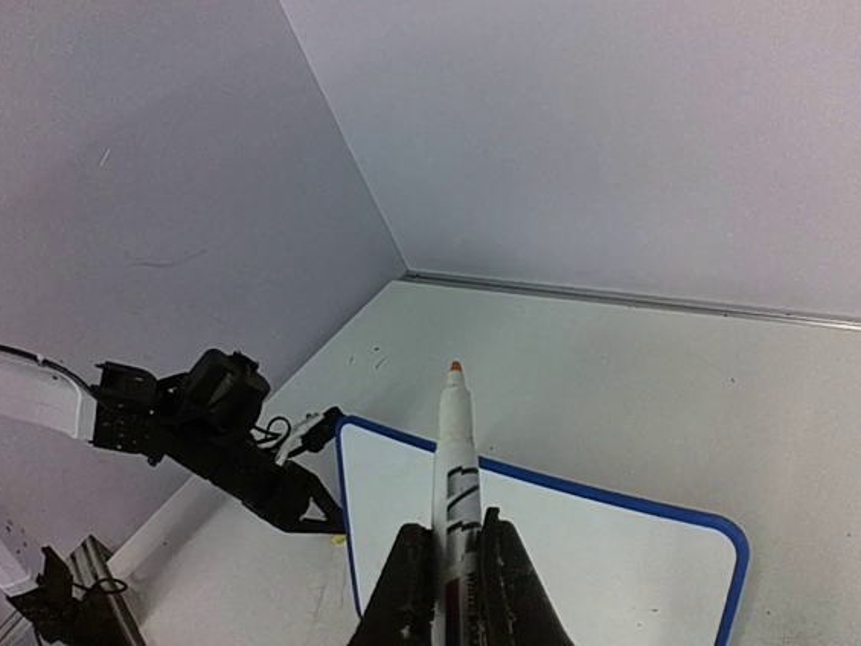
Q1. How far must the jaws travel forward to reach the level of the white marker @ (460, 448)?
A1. The white marker @ (460, 448): 0.8 inches.

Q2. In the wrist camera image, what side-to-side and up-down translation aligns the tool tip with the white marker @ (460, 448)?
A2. Needs 0.0 inches to the left and 0.3 inches up to point at the white marker @ (460, 448).

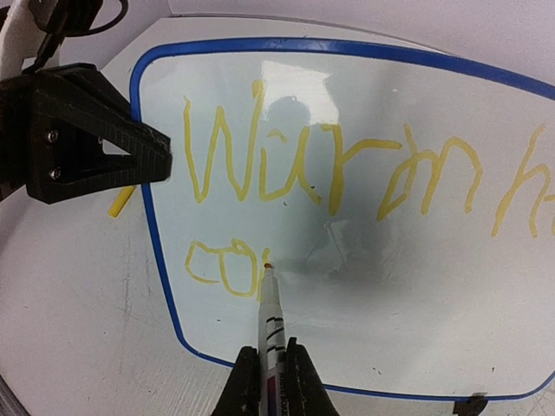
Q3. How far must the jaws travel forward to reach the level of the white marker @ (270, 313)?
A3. The white marker @ (270, 313): 0.7 inches.

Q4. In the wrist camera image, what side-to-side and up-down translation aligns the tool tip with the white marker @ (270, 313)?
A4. Needs 0.1 inches to the left and 0.2 inches up to point at the white marker @ (270, 313).

